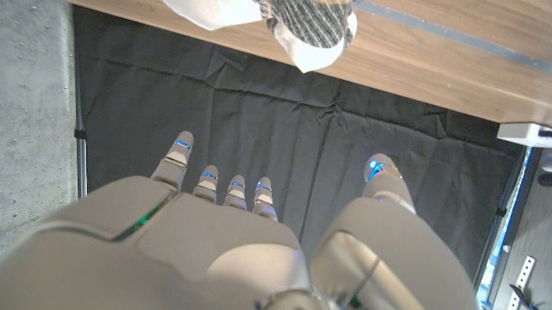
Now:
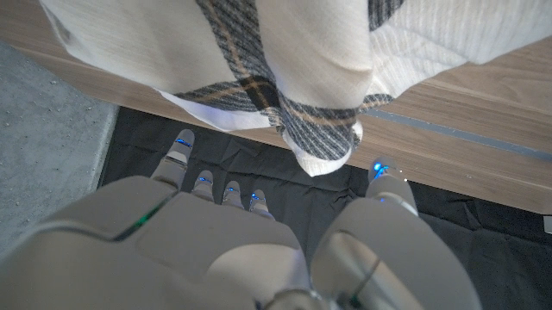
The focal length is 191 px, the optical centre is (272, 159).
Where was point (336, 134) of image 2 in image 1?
[331, 16]
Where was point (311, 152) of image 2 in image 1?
[305, 40]
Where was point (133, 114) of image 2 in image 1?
[92, 18]
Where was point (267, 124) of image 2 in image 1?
[258, 16]
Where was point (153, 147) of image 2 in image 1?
[128, 61]
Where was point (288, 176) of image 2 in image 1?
[277, 92]
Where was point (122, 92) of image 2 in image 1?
out of view
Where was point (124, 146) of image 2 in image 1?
[93, 60]
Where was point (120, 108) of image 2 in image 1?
[73, 7]
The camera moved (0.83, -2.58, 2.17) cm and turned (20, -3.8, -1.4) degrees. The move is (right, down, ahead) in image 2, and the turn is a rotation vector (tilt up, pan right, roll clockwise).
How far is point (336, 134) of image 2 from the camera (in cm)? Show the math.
Match in image 1: (331, 16)
Lens distortion: small, but non-square pixels can throw off triangulation
Estimated depth ≈ 14.1 cm
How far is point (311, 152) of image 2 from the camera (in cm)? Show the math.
Match in image 1: (305, 40)
Lens distortion: small, but non-square pixels can throw off triangulation
Estimated depth ≈ 15.5 cm
